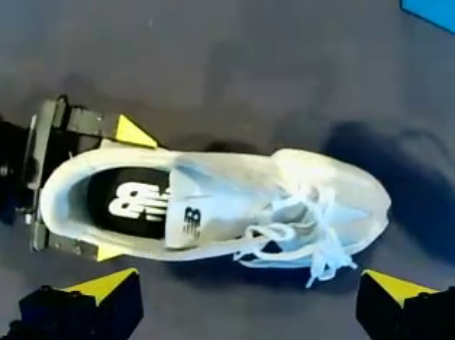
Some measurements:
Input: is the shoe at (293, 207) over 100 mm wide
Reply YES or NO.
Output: NO
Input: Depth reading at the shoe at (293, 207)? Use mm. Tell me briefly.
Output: Roughly 210 mm from the viewpoint.
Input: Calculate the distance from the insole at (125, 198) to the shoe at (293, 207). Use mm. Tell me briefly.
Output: About 133 mm apart.
